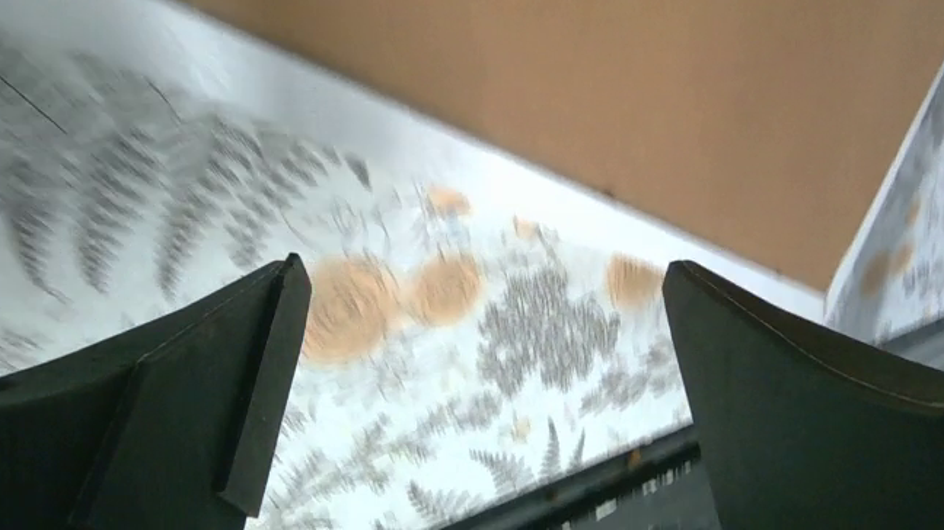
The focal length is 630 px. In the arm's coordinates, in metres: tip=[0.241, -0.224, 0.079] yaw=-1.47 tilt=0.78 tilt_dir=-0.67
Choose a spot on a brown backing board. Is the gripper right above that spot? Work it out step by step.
Brown backing board: at (665, 5)
Where the gripper would land: (363, 184)
Offset right in the picture ≈ 0.107 m
Offset up in the picture ≈ 0.055 m
Picture right, in the arm's axes = (cos(yaw), sin(yaw)) = (cos(-1.47), sin(-1.47)) = (0.101, -0.995)
Picture up, in the arm's axes = (-sin(yaw), cos(yaw)) = (0.995, 0.101)
Move = offset right · picture right + offset up · picture up = 0.107 · (0.101, -0.995) + 0.055 · (0.995, 0.101) = (0.066, -0.101) m
New position = tip + move = (0.241, -0.224) + (0.066, -0.101) = (0.307, -0.325) m
Length of the move = √(0.066² + (-0.101)²) = 0.121 m
Lined up (within 0.02 m)? 0.121 ≥ 0.02, so no
